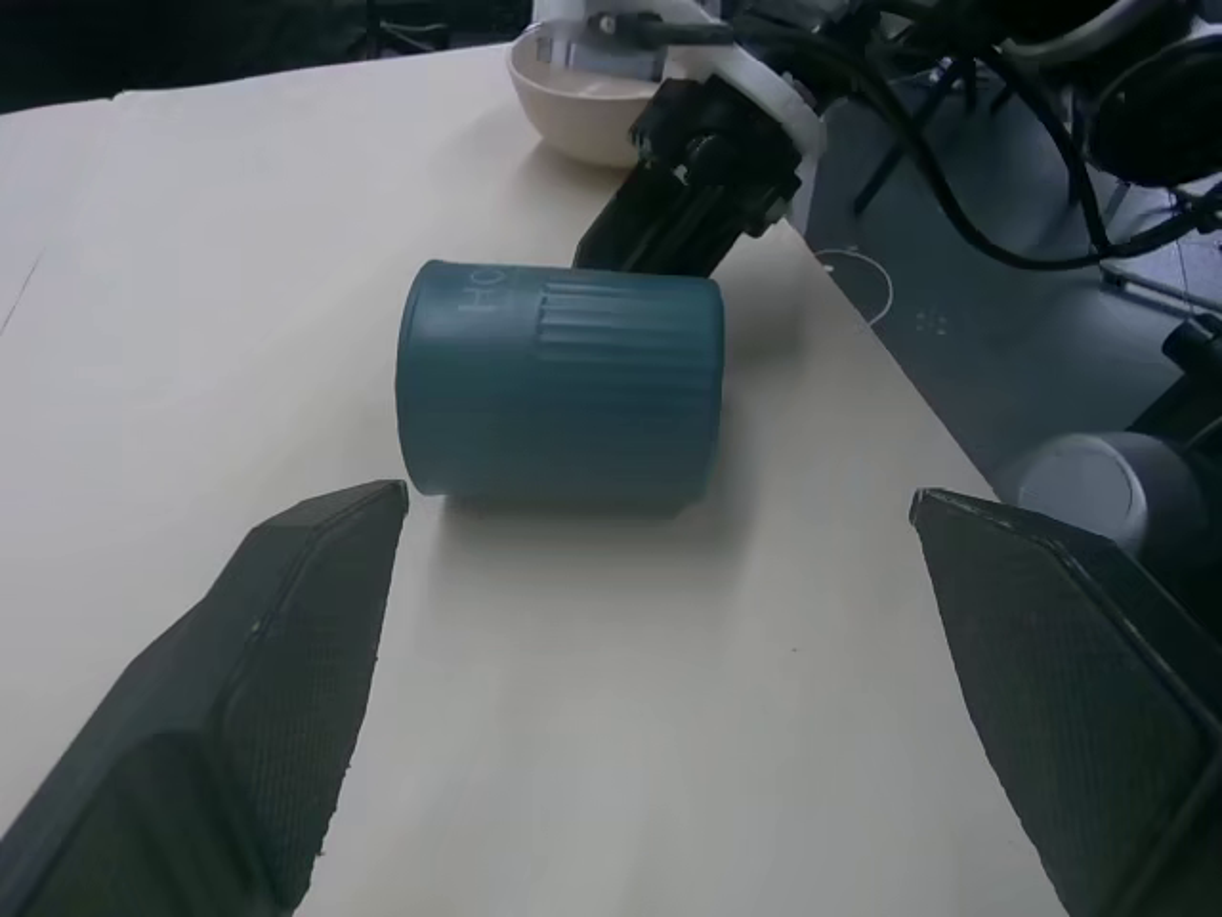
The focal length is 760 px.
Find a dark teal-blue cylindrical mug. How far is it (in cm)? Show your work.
Location: (554, 383)
Opposite edges: (397, 377), (721, 394)
Size in the image = √((721 - 397)² + (394 - 377)²) = 324 px
Actual size ≈ 10.4 cm
Depth = focal length · actual size / size in the image = 760 · 10.4 / 324 = 24.4 cm
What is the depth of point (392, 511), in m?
0.095
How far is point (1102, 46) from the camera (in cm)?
29.1
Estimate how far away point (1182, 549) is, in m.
0.359
